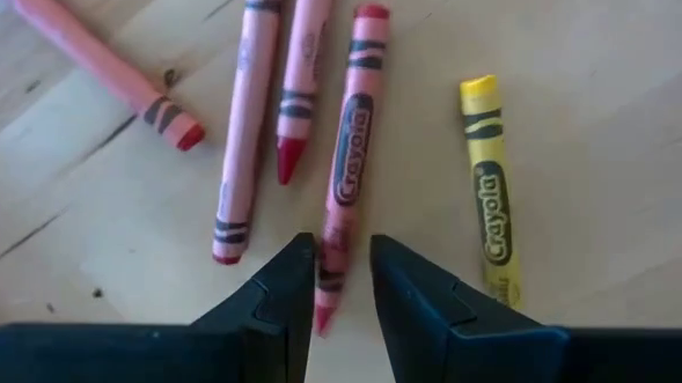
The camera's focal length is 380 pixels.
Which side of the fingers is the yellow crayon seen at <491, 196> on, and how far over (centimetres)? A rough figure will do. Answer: right 4
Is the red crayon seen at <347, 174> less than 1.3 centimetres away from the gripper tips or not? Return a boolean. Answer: False
